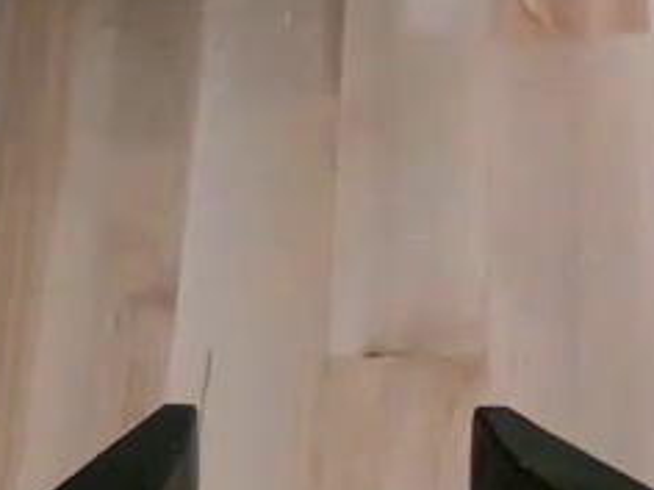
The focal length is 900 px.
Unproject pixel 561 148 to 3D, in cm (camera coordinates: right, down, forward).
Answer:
(6.4, -2.6, 25.4)

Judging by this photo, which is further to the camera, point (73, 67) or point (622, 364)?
point (73, 67)

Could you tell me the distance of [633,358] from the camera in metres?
0.23

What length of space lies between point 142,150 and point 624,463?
167 mm

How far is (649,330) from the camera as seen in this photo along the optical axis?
0.23 meters

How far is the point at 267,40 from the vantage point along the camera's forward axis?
0.29 metres

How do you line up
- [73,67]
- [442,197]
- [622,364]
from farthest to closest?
[73,67], [442,197], [622,364]

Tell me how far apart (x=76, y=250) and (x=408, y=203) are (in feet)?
0.34

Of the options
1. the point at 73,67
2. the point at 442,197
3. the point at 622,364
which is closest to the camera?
the point at 622,364

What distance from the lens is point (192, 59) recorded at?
0.29 m

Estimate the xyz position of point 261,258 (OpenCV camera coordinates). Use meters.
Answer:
(-0.019, 0.004, 0.262)

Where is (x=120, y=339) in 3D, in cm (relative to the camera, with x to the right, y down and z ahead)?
(-6.1, 2.8, 26.3)

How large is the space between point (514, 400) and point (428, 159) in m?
0.07

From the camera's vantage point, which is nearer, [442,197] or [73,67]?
[442,197]

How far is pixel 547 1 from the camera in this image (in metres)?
0.27

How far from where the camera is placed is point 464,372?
239mm

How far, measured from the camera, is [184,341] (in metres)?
0.26

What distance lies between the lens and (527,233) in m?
0.25

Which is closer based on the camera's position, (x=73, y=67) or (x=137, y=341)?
(x=137, y=341)

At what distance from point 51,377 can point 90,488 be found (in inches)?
7.71

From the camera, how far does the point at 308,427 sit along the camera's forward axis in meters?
0.24

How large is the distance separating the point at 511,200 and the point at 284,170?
0.07 m

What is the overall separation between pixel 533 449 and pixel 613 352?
0.486ft
